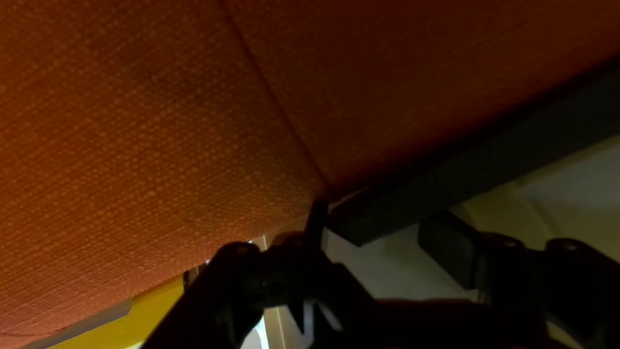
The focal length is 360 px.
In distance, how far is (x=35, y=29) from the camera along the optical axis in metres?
0.119

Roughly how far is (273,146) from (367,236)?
0.184 ft

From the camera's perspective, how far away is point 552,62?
125 mm

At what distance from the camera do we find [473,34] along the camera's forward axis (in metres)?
0.117

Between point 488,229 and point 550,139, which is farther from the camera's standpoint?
point 488,229

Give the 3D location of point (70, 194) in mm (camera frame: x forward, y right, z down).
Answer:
(137, -93, 6)

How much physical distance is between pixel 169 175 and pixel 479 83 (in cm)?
11.9

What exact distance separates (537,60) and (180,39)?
12.2cm

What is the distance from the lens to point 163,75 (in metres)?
0.121

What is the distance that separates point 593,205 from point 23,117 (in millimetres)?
234

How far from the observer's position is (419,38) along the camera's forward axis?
4.58 inches

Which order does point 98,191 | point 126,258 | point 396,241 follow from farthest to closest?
point 396,241
point 126,258
point 98,191

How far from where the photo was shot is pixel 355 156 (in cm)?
14.0

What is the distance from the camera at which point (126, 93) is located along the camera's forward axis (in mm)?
123

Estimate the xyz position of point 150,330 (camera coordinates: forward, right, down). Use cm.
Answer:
(21.0, -9.5, 9.0)

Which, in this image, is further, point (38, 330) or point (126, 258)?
point (38, 330)

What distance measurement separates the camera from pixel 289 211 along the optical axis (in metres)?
0.159

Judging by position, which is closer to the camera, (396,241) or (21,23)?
(21,23)

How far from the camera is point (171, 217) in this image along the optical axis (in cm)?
14.9

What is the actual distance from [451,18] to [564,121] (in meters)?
0.056

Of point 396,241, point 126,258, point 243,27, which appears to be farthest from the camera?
point 396,241

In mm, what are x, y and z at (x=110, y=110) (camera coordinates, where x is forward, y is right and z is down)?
(125, -71, -24)

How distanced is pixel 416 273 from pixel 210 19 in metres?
0.142
